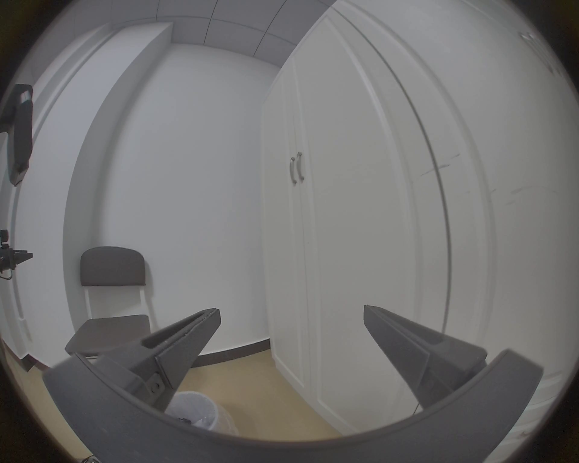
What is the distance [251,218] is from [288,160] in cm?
55.7

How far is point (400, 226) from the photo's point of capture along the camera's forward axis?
25.0 centimetres

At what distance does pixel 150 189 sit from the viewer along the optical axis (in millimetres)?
724

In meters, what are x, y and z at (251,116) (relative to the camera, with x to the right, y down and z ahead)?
(-0.322, -0.987, 1.116)

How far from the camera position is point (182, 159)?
834mm

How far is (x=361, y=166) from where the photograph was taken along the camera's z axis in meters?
0.317

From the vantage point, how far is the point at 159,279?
2.369 feet

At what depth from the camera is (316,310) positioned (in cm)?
46.0

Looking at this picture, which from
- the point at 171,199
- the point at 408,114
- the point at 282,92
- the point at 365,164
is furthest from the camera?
the point at 171,199

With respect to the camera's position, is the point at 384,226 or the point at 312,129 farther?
the point at 312,129

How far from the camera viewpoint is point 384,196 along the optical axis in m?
0.276

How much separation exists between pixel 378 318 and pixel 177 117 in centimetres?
142.5

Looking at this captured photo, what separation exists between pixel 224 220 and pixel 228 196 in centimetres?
16.1

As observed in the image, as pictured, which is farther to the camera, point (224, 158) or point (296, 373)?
point (224, 158)

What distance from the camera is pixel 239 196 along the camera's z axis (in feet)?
3.364

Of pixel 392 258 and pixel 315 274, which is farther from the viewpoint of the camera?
pixel 315 274

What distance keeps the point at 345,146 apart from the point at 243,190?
837 mm

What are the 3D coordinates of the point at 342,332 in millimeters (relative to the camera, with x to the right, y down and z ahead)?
(144, 271, 366)

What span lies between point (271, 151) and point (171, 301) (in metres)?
1.024

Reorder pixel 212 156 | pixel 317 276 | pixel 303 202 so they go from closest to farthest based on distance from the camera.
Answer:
pixel 317 276 < pixel 303 202 < pixel 212 156

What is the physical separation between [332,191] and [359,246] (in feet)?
0.536

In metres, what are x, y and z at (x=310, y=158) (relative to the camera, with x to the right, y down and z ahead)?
(0.067, -0.241, 0.480)

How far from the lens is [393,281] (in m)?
0.261
